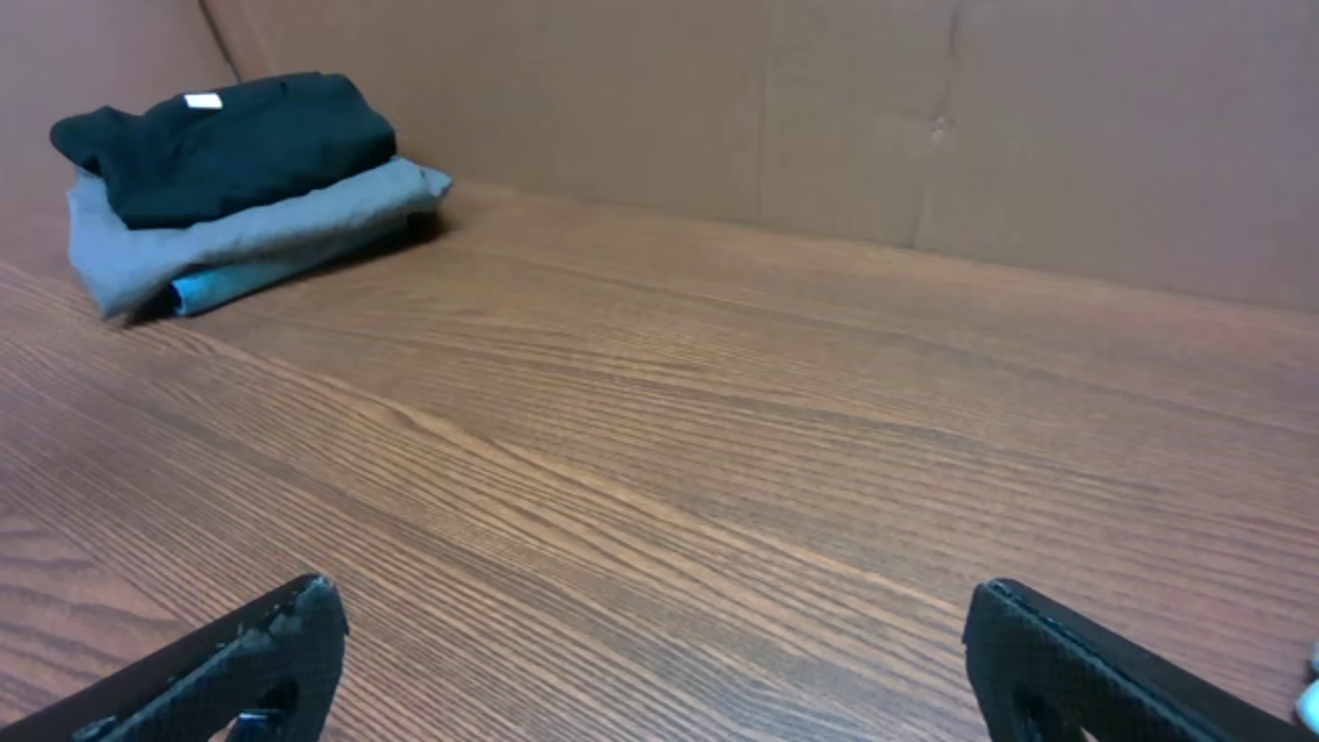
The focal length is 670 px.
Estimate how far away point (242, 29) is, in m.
0.854
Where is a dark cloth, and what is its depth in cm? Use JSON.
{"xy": [194, 163], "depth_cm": 57.8}
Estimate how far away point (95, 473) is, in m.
0.383
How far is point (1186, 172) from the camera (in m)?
0.476
